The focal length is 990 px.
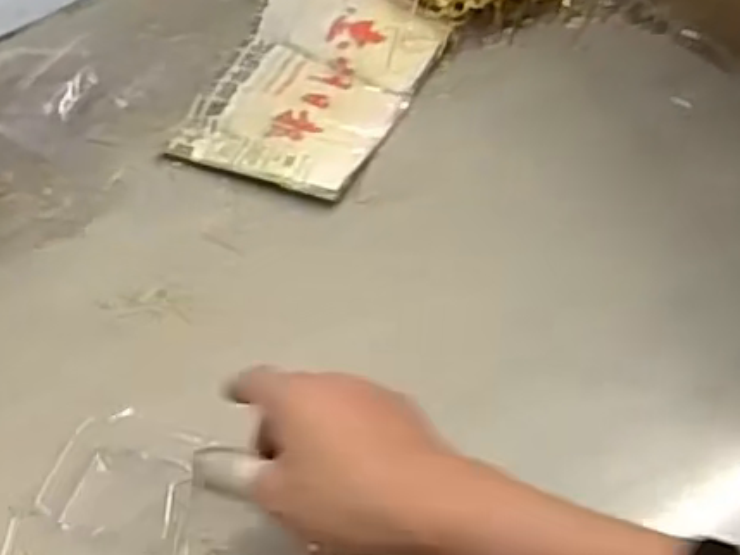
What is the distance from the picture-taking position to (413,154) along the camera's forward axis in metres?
0.649

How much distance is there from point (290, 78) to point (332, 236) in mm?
154

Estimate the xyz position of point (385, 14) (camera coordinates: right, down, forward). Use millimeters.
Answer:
(11, -186, 724)

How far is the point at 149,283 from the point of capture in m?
0.602

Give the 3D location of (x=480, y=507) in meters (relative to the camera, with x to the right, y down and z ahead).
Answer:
(0.044, 0.092, 0.383)

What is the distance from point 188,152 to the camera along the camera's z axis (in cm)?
67.2

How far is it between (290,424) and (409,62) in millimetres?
360

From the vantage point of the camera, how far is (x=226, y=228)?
63.1cm

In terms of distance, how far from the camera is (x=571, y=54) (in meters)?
0.716

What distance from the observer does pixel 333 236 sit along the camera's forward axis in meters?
0.609

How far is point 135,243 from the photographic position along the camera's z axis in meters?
0.627

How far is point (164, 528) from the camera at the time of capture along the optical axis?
1.607 ft

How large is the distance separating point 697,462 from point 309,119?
0.338 meters

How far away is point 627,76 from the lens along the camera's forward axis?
688mm

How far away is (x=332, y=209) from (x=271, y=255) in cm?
5.1

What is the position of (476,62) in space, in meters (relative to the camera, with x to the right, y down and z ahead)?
(0.077, -0.153, 0.724)
